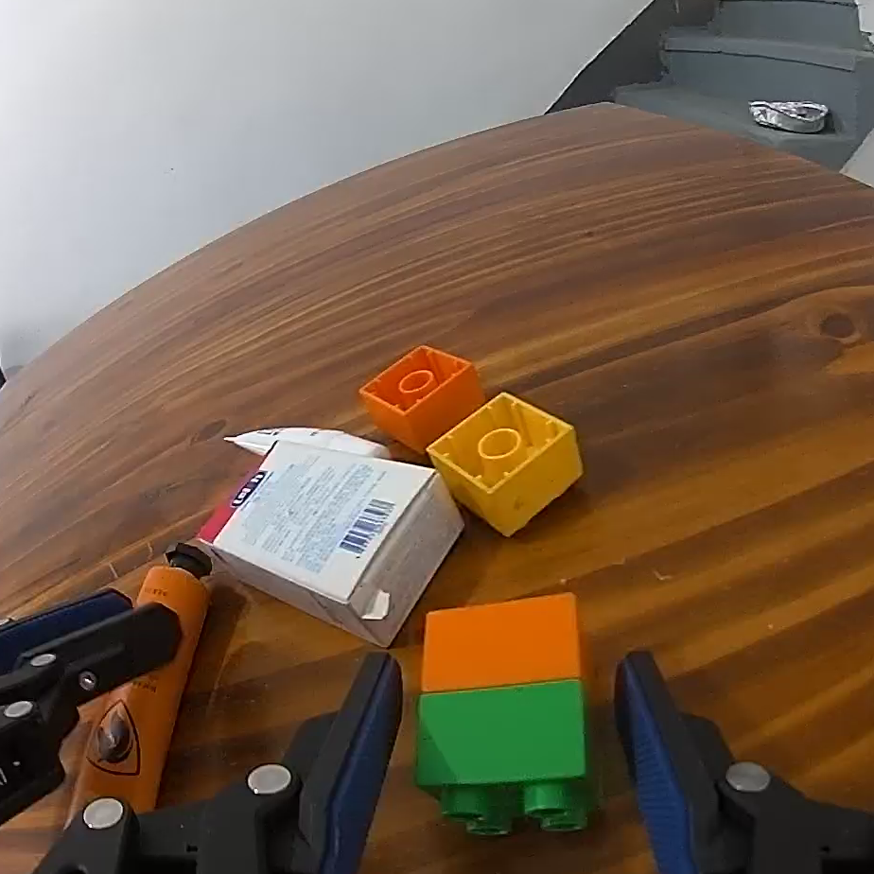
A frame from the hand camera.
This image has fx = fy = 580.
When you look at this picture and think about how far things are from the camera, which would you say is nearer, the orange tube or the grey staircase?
the orange tube

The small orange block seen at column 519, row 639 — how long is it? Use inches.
about 1.2 inches

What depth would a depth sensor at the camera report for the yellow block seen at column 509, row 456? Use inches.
about 6.3 inches

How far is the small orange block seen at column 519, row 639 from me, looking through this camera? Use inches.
about 4.3 inches

